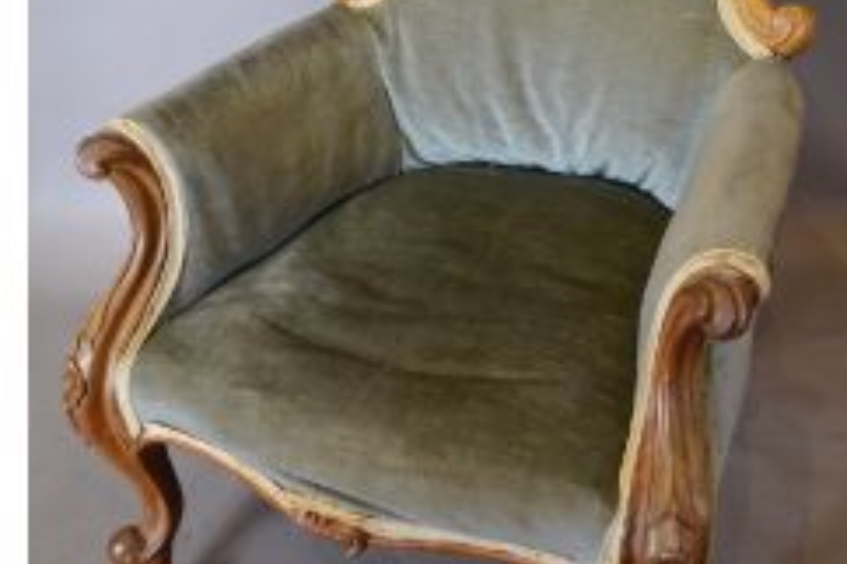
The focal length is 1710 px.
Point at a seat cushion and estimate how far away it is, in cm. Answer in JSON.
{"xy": [432, 352], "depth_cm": 153.7}
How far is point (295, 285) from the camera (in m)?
1.634
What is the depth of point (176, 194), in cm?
159.2
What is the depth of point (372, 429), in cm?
147.2
